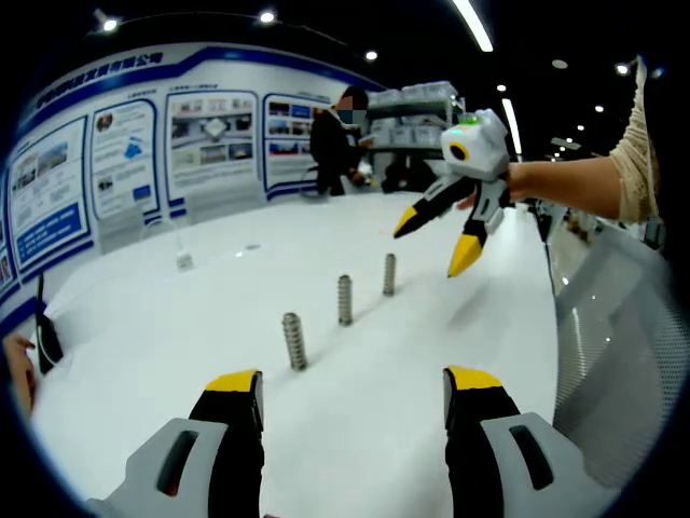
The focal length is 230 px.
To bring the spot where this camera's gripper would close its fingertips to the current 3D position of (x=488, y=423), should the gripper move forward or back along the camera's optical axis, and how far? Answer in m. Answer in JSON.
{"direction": "back", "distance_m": 0.062}

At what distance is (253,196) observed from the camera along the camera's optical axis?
1074mm

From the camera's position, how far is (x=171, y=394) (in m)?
0.14

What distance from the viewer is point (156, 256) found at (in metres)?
0.47

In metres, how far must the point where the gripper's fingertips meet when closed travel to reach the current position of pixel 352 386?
0.07

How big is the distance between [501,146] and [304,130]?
2.53 meters

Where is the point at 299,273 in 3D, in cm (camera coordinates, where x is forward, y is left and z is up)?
(37.4, 8.2, -1.5)

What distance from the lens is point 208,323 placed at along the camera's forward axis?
24.2cm

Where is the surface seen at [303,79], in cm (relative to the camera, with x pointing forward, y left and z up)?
(192.4, 51.2, 209.1)

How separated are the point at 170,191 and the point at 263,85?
4.490 feet

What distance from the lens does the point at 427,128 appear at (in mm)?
2044

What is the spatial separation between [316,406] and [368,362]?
66 mm

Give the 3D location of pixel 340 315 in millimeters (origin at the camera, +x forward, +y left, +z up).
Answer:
(251, 10, -57)

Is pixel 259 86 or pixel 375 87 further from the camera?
pixel 375 87

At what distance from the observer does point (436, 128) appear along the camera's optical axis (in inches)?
78.06

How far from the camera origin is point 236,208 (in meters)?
1.01

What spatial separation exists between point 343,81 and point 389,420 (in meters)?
3.28

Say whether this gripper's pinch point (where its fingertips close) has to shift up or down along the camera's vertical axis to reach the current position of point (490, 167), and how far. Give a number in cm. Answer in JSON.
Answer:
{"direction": "up", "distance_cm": 16.6}

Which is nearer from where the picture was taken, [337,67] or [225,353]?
[225,353]

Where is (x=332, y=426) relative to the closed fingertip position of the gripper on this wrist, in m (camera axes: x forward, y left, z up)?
(0.021, 0.015, -0.060)

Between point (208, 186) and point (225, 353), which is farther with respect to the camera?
point (208, 186)

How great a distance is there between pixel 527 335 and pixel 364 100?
1.67 meters

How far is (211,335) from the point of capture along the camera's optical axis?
22.3 cm

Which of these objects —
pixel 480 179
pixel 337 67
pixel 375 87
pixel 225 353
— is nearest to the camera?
pixel 225 353

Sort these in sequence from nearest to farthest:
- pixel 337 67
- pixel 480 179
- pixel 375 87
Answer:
pixel 480 179 → pixel 337 67 → pixel 375 87

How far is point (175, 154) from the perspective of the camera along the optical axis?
1363mm

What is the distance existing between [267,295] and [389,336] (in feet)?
0.59
